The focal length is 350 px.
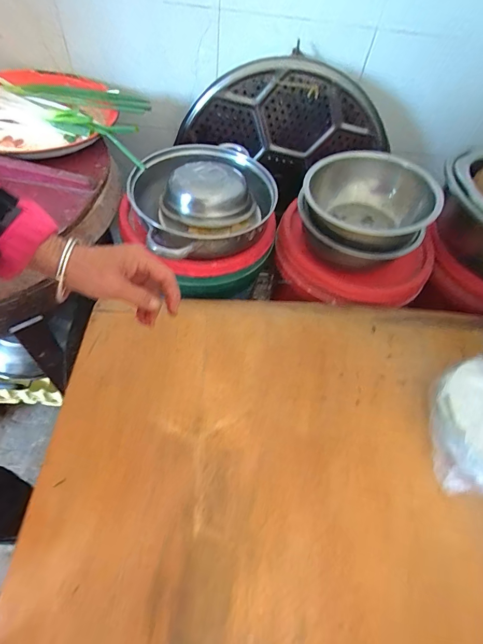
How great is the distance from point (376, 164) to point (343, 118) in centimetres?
23.0

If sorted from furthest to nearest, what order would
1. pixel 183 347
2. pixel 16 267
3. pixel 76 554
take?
pixel 183 347 > pixel 76 554 > pixel 16 267

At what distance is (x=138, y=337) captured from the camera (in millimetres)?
551

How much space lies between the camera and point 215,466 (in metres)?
0.46

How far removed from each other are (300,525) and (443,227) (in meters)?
0.56

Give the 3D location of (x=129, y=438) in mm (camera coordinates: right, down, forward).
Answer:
(-150, 157, 470)

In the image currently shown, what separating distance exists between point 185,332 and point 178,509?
0.25 metres

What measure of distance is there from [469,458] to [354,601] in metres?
0.21

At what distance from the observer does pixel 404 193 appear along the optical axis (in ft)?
2.03

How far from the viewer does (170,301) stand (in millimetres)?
413

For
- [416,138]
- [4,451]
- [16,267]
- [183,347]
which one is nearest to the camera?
[16,267]

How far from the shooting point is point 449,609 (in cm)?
37.9

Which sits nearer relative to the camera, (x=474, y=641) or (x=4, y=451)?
(x=474, y=641)

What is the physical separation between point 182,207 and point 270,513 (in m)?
0.49

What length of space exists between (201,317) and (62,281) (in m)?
0.26

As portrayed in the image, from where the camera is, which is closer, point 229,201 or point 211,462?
point 211,462

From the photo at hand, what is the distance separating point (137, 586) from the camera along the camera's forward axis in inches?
14.99

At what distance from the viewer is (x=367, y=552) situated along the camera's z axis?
1.344ft

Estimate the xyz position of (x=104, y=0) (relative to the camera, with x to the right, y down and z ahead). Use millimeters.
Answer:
(-324, -758, 827)

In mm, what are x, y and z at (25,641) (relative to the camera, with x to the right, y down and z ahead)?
(-220, 325, 356)

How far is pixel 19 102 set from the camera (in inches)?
28.42

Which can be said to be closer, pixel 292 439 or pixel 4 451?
pixel 292 439

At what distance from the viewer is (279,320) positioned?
0.59m
